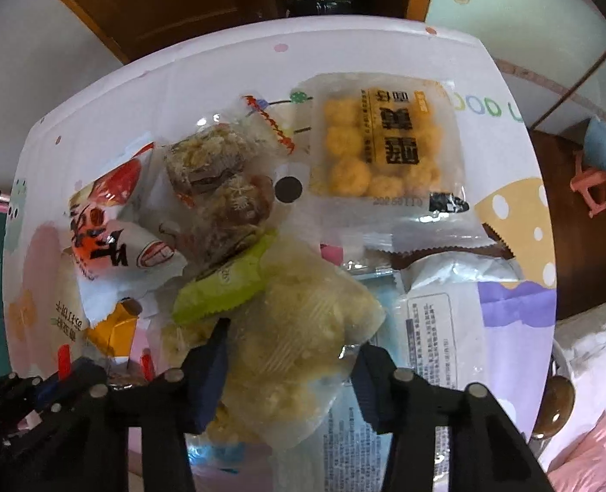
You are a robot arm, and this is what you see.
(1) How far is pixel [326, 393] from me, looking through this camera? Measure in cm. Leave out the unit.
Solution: 10.1
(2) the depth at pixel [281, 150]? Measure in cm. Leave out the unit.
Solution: 15.6
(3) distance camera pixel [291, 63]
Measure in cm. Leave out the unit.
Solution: 18.0
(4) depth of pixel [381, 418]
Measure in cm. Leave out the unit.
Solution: 6.3
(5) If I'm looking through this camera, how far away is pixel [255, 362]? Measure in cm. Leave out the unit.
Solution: 10.4
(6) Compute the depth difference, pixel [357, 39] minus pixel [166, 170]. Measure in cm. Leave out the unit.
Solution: 3.4
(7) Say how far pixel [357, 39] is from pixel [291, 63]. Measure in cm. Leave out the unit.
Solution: 6.8
